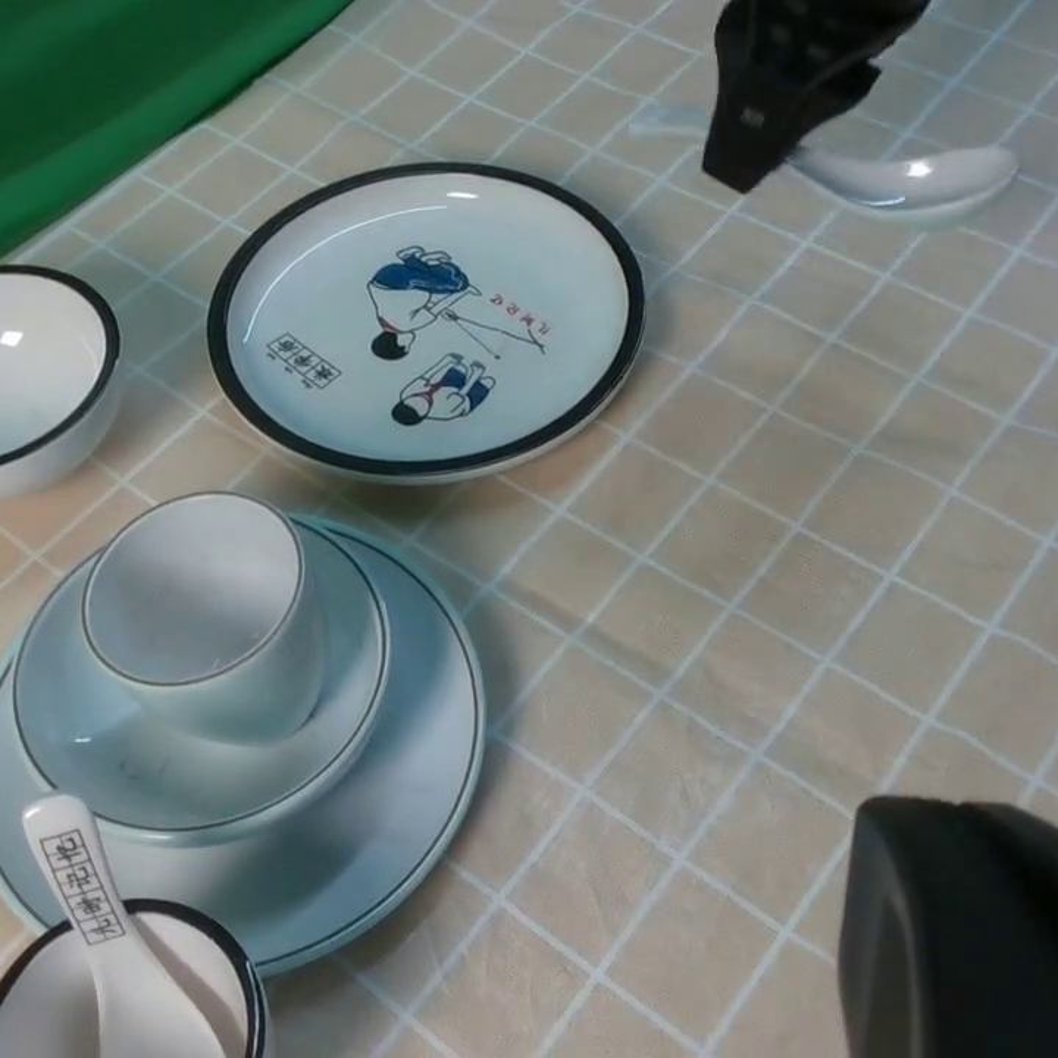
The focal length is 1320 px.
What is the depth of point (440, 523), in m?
0.535
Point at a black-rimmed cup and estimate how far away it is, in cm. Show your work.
Pixel: (202, 607)
Opposite edges: (203, 492), (203, 736)
Span in the image = 736 - 492 = 244 px
Real span ≈ 7.9 cm
Distance from the camera = focal length * real span / span in the image = 1320 * 7.9 / 244 = 42.7 cm
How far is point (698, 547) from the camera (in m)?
0.520
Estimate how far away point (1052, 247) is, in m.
0.605
